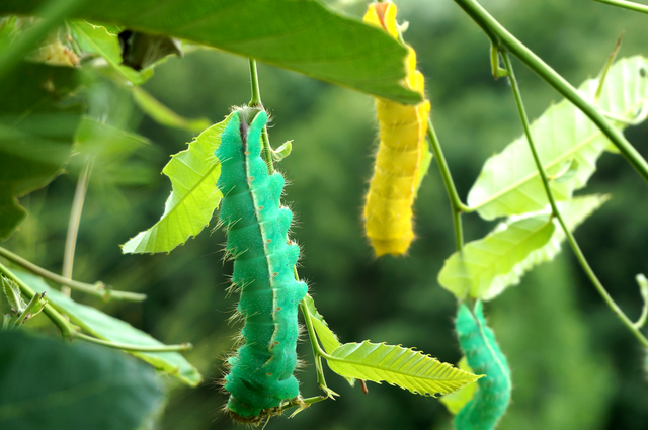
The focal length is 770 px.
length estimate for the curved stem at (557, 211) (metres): 0.089
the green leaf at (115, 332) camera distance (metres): 0.210
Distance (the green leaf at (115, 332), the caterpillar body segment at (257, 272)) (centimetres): 5.8
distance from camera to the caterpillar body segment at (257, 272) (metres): 0.175
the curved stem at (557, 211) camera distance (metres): 0.203
